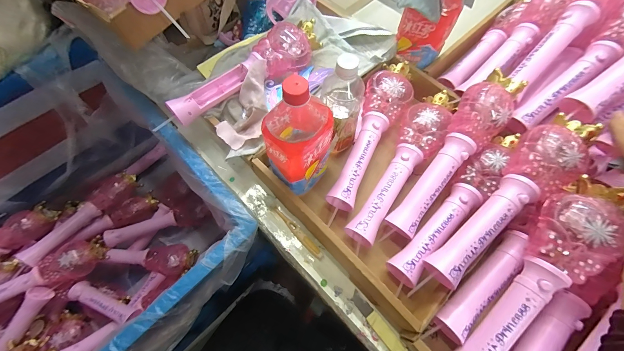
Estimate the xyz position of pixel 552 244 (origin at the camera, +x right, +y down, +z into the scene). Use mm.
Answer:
(304, 87, 333)

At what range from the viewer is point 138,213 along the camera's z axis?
2.623ft

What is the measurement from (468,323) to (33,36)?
91.0 centimetres

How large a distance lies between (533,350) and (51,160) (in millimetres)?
1058

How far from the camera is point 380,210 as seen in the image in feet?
1.350

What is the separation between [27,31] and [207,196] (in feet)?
1.620

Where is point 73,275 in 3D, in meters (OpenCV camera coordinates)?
(-0.588, 0.248, 0.651)

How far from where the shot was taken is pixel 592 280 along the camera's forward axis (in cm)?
34.1

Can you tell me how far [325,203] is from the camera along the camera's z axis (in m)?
0.463

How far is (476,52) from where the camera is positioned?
554 mm

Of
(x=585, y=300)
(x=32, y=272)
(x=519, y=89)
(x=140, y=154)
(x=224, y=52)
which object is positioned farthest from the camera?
(x=140, y=154)

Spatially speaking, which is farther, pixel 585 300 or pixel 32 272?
pixel 32 272

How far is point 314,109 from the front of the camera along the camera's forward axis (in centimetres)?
38.9

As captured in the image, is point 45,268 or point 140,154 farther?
point 140,154

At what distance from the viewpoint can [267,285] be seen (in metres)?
0.660

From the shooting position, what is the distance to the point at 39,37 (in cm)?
53.1

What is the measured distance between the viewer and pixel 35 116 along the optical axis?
610mm

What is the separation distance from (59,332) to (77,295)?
0.117 m

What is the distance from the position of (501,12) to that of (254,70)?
0.566 metres

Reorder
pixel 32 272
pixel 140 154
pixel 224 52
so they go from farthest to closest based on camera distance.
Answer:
pixel 140 154 → pixel 32 272 → pixel 224 52

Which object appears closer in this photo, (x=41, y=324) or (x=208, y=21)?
(x=208, y=21)

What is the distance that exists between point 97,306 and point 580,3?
1.154m

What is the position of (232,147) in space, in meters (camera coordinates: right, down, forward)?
(-0.129, -0.046, 0.429)
